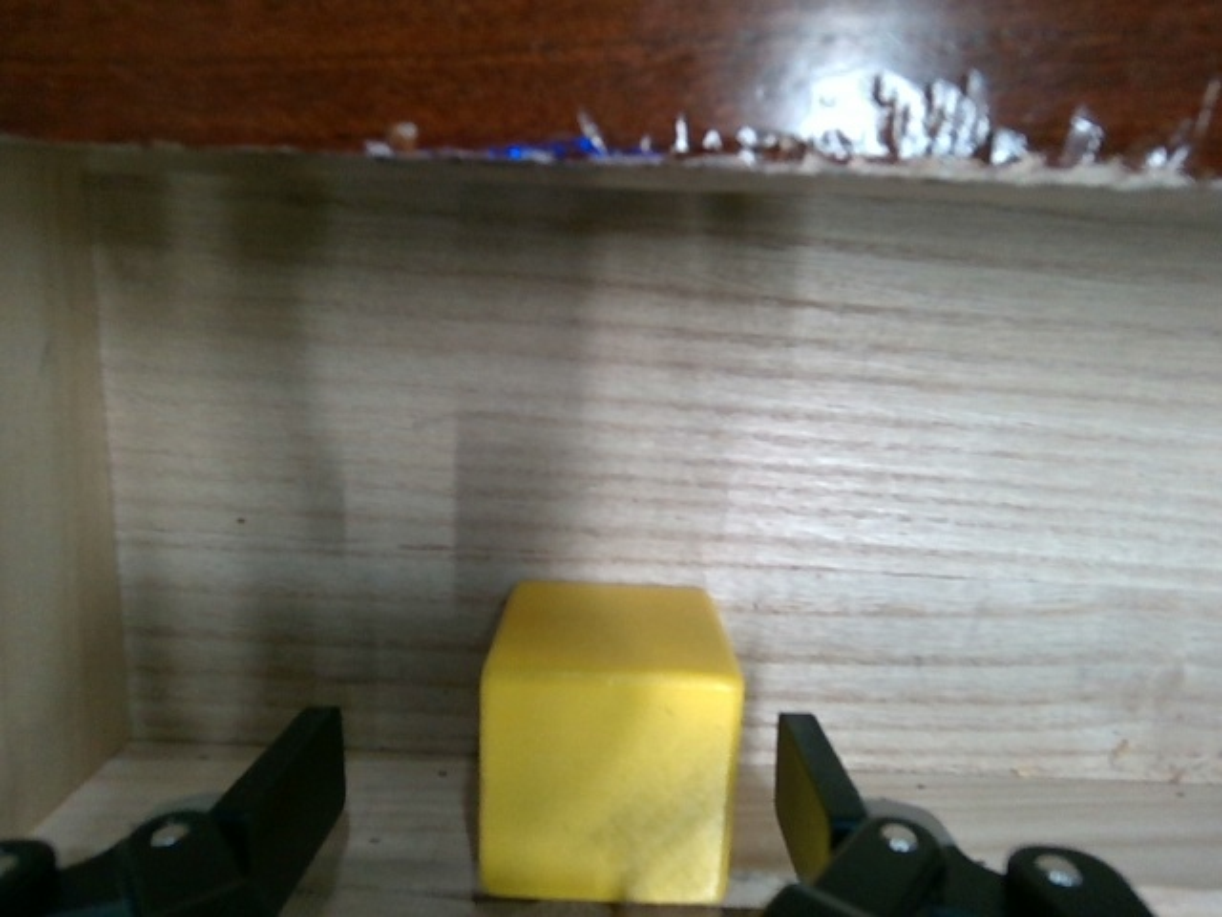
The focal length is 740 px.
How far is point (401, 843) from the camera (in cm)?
16.0
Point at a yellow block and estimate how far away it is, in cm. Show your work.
Pixel: (613, 682)
Opposite edges: (481, 737), (737, 748)
Size in the image = √((737 - 481)² + (748 - 737)²) = 256 px
Actual size ≈ 4.8 cm
Depth = focal length × actual size / size in the image = 740 × 4.8 / 256 = 13.9 cm
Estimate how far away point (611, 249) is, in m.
0.17
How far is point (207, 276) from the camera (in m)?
0.16
